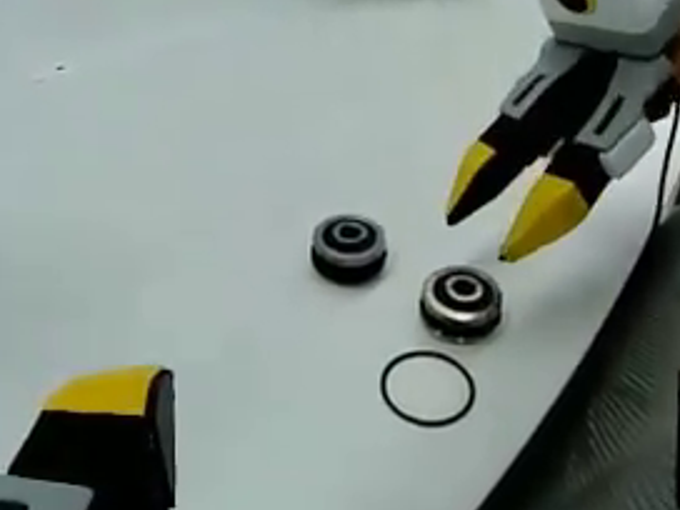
The surface at (x=281, y=351) and the surface at (x=236, y=461): which is further from the camera?
The surface at (x=281, y=351)
In this picture, how far from the camera is the surface at (x=106, y=223)?
33.3 centimetres
Depth to the surface at (x=531, y=131), please.
28.1 centimetres
